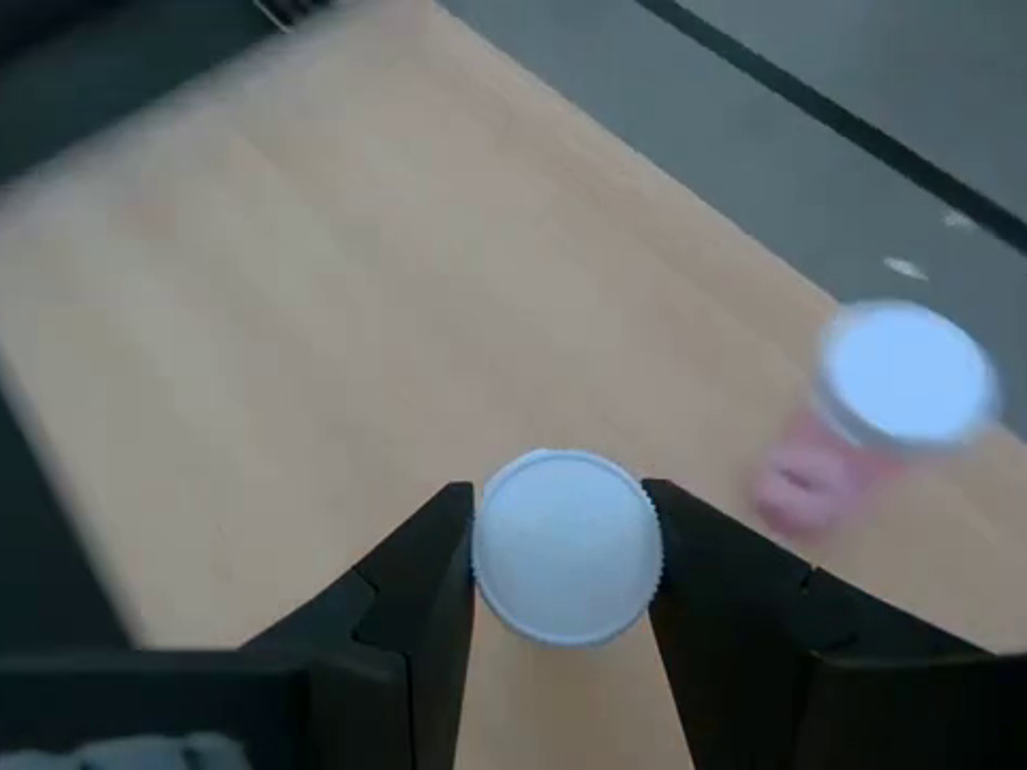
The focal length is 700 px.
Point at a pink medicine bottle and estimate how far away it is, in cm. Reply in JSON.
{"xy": [903, 398], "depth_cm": 11.3}
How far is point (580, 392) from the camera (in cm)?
18.6
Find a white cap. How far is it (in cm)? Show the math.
Location: (565, 525)
Opposite edges: (568, 452), (568, 644)
Size in pixels = 644 − 452 = 192 px
Actual size ≈ 2.5 cm
Depth = focal length × actual size / size in pixels = 700 × 2.5 / 192 = 9.1 cm
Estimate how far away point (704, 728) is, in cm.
8.0
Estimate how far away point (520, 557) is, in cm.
9.2
